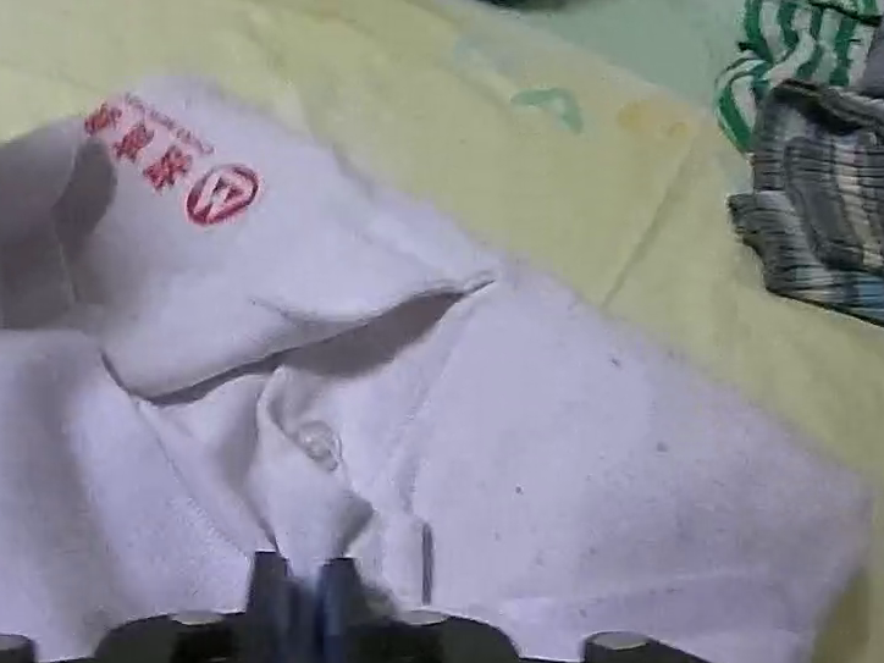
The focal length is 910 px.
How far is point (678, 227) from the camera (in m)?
0.327
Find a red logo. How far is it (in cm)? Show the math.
Pixel: (226, 191)
Endpoints: (189, 215), (255, 171)
Apparent size = sqrt((255 - 189)^2 + (215 - 171)^2) = 79 px
Physical size: about 2.1 cm
Distance = focal length * physical size / apparent size = 910 * 2.1 / 79 = 24.2 cm
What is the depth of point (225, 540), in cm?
15.3
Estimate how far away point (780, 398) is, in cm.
26.5
